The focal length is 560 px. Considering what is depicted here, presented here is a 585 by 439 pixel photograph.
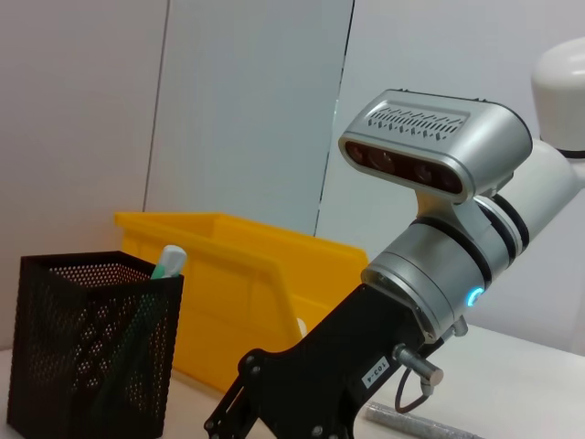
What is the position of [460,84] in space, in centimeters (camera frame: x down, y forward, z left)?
(-20.1, 81.9, -25.4)

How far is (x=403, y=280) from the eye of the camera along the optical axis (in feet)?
0.95

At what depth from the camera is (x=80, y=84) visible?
1.578 ft

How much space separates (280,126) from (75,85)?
1.111 feet

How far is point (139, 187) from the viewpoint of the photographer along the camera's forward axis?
562mm

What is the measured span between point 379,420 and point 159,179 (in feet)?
1.05

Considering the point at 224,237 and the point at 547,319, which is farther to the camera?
the point at 547,319

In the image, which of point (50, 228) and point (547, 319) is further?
point (547, 319)

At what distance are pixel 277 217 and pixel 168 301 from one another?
47.1cm

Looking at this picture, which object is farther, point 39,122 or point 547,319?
point 547,319

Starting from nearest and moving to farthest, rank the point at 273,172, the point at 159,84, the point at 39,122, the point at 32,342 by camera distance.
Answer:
the point at 32,342 → the point at 39,122 → the point at 159,84 → the point at 273,172

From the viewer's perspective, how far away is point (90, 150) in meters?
0.50

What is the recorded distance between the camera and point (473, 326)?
2.567 ft

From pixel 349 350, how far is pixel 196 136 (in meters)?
0.40

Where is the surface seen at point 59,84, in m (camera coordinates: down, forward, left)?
(-0.114, 0.464, 0.187)

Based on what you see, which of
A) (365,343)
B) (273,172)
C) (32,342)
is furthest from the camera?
(273,172)

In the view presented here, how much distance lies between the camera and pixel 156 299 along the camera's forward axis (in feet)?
1.12

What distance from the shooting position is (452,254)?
0.29 meters

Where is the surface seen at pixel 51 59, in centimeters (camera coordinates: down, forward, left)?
(-13.1, 45.4, 18.9)

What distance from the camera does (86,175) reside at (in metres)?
0.50

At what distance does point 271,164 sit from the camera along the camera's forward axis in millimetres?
769

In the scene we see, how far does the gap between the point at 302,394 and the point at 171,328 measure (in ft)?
0.39

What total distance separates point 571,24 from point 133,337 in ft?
2.35
